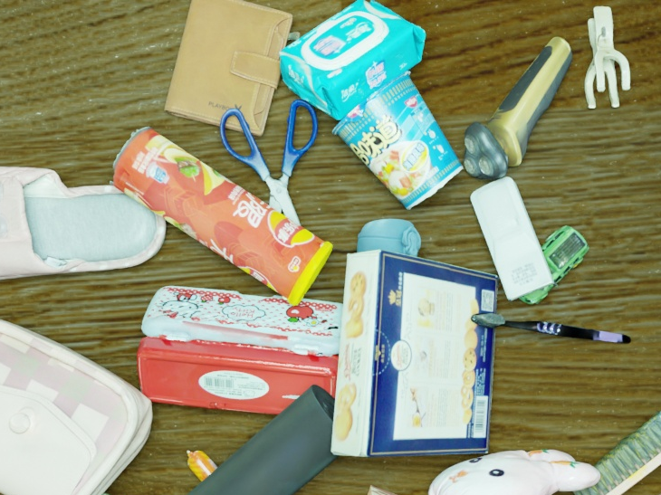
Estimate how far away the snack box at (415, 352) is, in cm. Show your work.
Opposite edges: (411, 256), (411, 455)
Physical size parallel to the image plane ≈ 18.7 cm
Apparent size = 455 - 256 = 199 px
Focal length ≈ 830 px
Depth = focal length × physical size / apparent size = 830 × 18.7 / 199 = 78.0 cm
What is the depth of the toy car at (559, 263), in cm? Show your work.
Opposite edges: (518, 299), (582, 235)
Physical size parallel to the image plane ≈ 9.3 cm
Apparent size = √((582 - 518)² + (299 - 235)²) = 91 px
Depth = focal length × physical size / apparent size = 830 × 9.3 / 91 = 84.8 cm
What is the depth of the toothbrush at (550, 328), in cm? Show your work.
Opposite edges: (470, 318), (630, 337)
Physical size parallel to the image plane ≈ 16.0 cm
Apparent size = √((630 - 470)² + (337 - 318)²) = 161 px
Depth = focal length × physical size / apparent size = 830 × 16.0 / 161 = 82.5 cm
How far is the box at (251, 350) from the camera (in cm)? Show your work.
Opposite edges: (140, 341), (337, 362)
Physical size parallel to the image plane ≈ 19.9 cm
Apparent size = √((337 - 140)² + (362 - 341)²) = 198 px
Depth = focal length × physical size / apparent size = 830 × 19.9 / 198 = 83.4 cm
